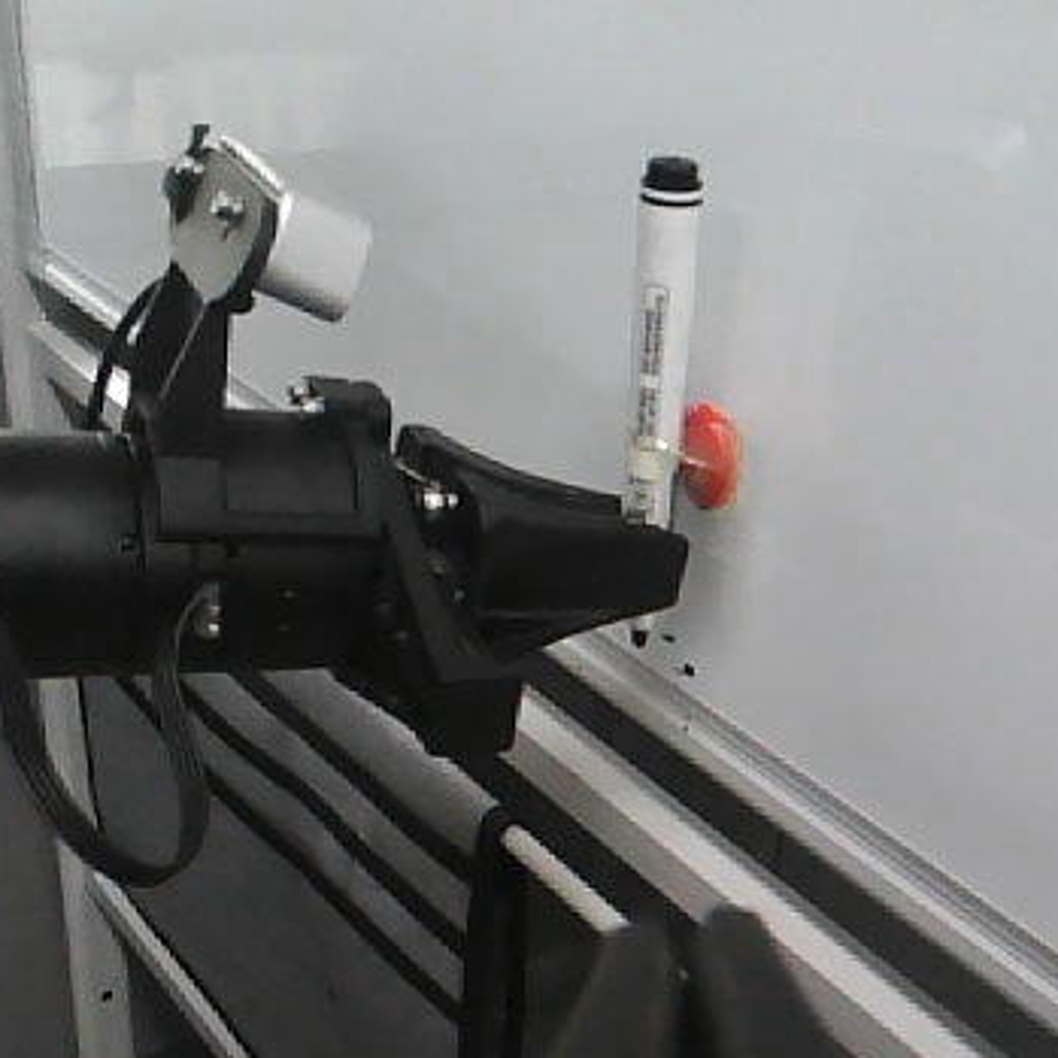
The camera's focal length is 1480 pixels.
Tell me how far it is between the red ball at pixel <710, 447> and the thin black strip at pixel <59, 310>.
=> 471 millimeters
